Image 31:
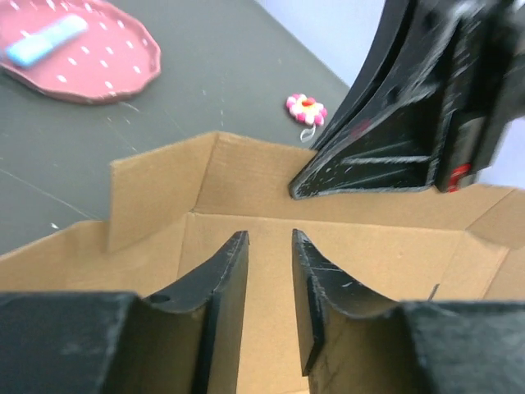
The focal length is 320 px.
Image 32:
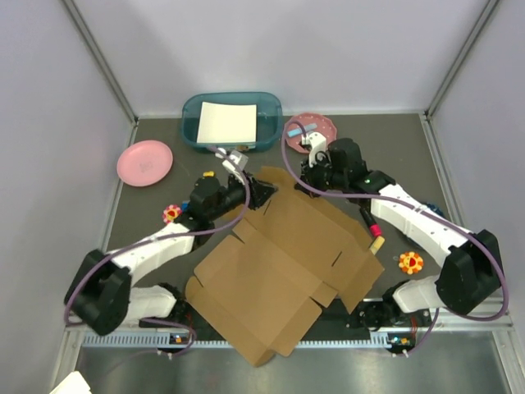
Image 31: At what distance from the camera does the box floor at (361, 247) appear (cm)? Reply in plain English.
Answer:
It's about 25.4 cm away.
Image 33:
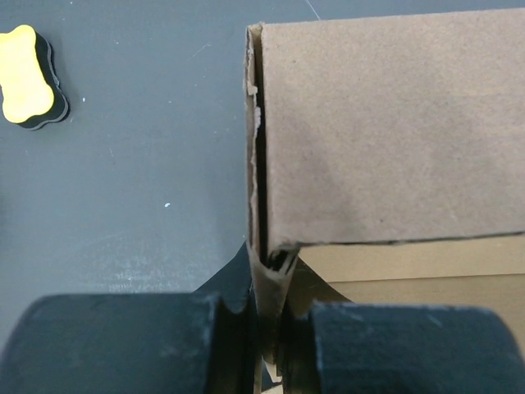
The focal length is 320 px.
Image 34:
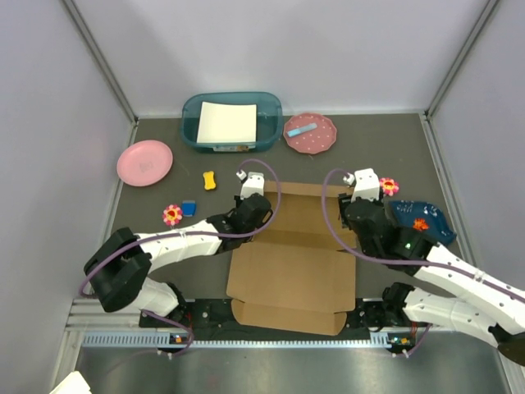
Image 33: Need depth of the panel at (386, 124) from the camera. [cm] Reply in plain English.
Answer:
I'd say 6.1 cm.
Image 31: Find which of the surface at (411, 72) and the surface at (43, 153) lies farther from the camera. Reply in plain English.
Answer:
The surface at (43, 153) is more distant.
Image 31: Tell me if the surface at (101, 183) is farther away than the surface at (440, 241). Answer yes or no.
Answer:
Yes.
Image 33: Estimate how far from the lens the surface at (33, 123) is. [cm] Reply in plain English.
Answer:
23.3 cm.
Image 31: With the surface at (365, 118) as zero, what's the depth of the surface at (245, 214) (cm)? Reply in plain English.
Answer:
4.4 cm.
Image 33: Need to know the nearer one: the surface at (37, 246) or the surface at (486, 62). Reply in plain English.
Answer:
The surface at (486, 62) sits closer.
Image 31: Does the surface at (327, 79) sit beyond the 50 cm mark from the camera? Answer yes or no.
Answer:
Yes.
